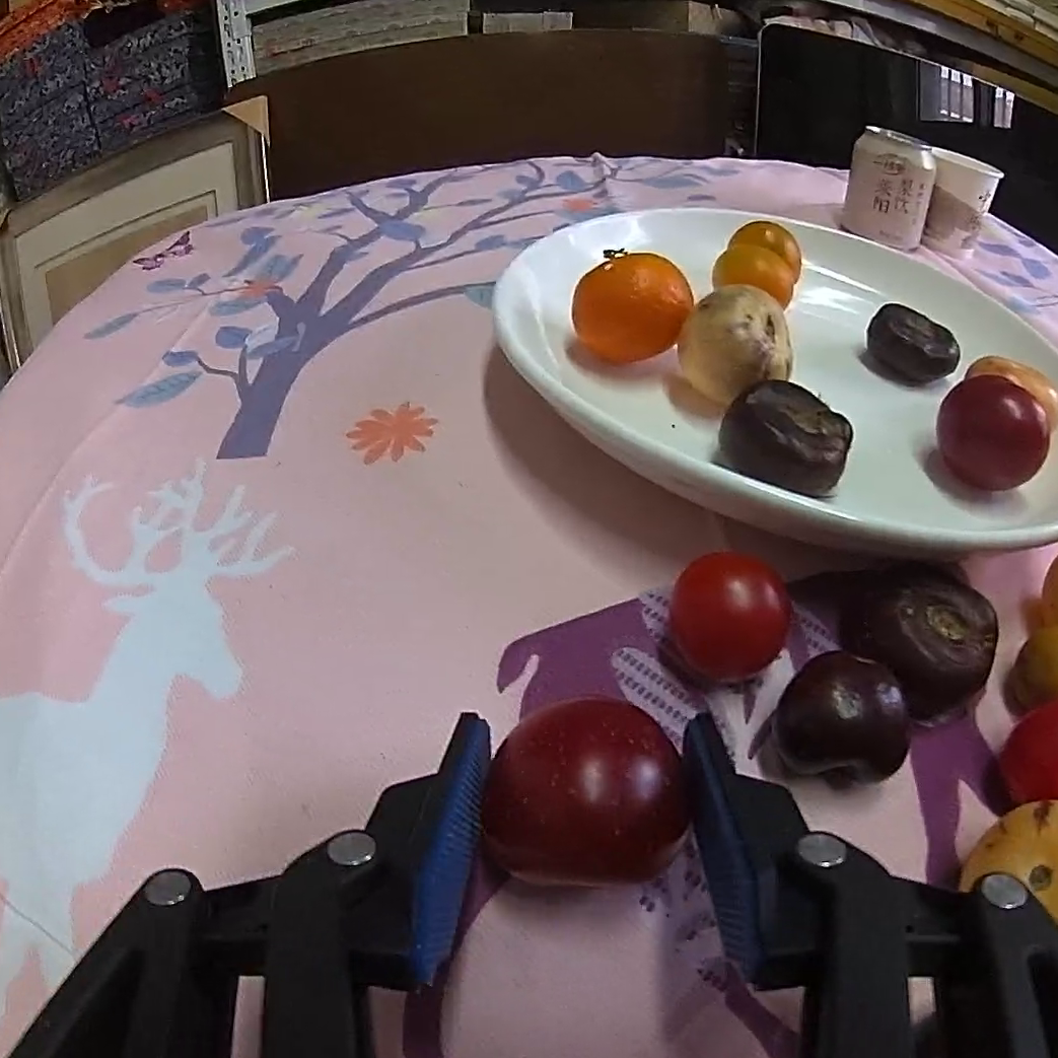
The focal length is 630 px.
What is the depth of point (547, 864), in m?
0.100
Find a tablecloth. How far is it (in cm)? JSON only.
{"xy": [187, 478], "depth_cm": 20.0}
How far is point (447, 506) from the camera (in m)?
0.190
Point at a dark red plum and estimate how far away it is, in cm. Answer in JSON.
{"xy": [587, 791], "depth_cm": 9.8}
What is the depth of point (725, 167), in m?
0.484
